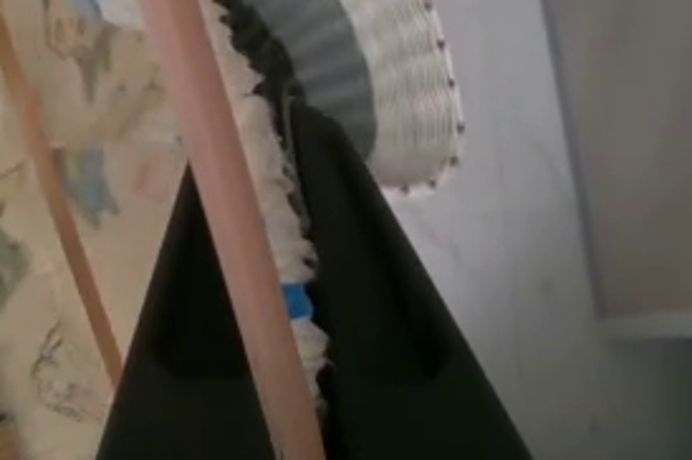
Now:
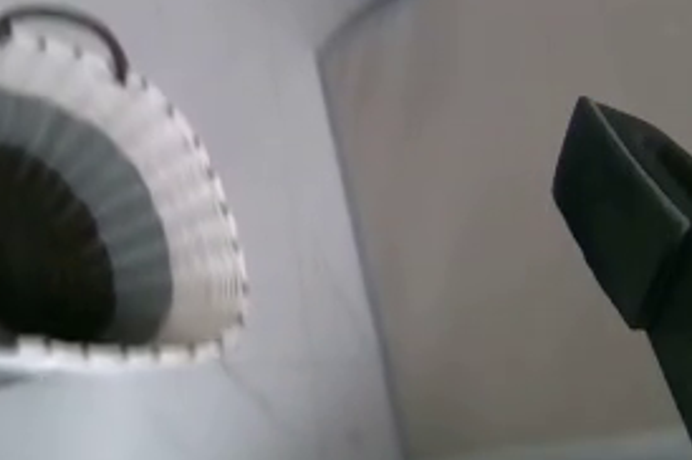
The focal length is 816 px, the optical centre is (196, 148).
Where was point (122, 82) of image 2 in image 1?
out of view
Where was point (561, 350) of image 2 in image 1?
out of view
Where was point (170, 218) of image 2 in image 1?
[376, 56]
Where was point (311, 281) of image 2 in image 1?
[508, 129]
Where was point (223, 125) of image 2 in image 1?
out of view
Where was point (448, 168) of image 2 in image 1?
[676, 7]
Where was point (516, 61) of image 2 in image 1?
out of view
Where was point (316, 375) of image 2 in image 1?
[510, 225]
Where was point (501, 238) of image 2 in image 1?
out of view
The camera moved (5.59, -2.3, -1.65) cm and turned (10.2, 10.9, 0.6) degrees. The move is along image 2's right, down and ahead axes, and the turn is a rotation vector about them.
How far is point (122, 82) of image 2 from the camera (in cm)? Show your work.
Same point in image 1: out of view, so can't triangulate
Depth by eye ≈ 86.9 cm
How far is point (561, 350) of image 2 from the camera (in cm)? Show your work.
Same point in image 1: out of view, so can't triangulate
Depth by eye ≈ 115.7 cm
